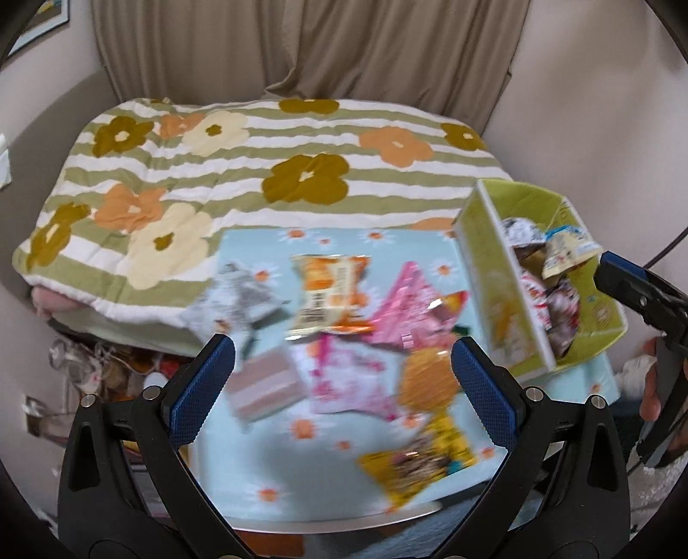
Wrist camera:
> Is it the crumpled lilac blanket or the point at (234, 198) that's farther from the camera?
not in view
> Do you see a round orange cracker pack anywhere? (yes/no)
yes
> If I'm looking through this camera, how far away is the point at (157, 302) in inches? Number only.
19.8
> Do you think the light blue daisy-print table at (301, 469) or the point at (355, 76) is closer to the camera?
light blue daisy-print table at (301, 469)
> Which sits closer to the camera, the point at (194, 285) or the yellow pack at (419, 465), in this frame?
yellow pack at (419, 465)
